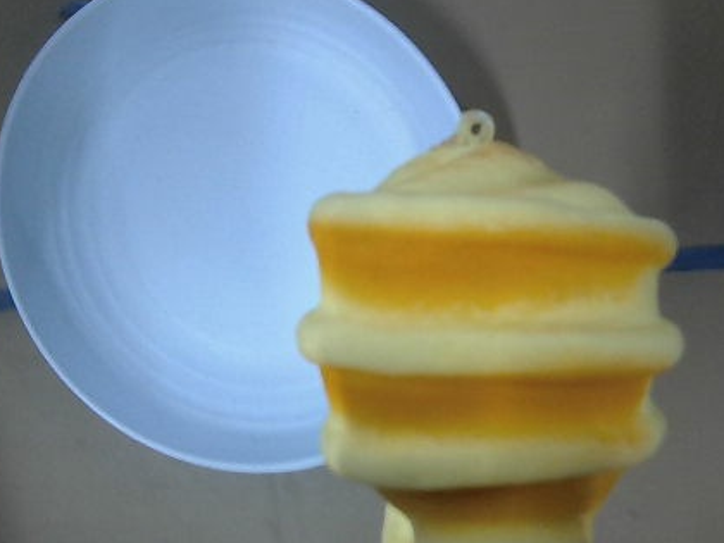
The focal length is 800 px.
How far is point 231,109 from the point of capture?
13.06 inches

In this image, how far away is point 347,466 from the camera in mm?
128

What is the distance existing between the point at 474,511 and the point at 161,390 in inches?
9.73

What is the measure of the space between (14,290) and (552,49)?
9.31 inches

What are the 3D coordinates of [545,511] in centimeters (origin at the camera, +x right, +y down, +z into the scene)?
(2.9, 3.8, 12.6)

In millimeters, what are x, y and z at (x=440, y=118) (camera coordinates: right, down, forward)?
(30, -58, 300)

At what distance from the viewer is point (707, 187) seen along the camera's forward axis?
1.003ft

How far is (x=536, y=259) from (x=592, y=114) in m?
0.210

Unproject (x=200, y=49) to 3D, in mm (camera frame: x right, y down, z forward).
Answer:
(-64, -89, 327)

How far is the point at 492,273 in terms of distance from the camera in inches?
4.64

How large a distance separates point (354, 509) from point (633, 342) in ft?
0.860

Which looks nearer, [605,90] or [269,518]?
[605,90]

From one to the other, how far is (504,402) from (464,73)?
22.0cm

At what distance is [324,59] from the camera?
31.9 centimetres

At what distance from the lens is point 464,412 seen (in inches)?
4.75

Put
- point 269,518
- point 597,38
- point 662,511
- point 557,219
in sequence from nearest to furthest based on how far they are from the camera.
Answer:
point 557,219, point 597,38, point 662,511, point 269,518

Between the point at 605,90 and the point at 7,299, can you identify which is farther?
the point at 7,299

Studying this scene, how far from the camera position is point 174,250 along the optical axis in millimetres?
348

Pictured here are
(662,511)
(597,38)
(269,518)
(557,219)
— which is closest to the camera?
(557,219)

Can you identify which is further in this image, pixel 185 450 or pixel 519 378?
pixel 185 450

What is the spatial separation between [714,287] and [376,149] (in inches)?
5.78

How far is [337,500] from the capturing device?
0.362 m

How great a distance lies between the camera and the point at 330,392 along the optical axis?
13.0 centimetres
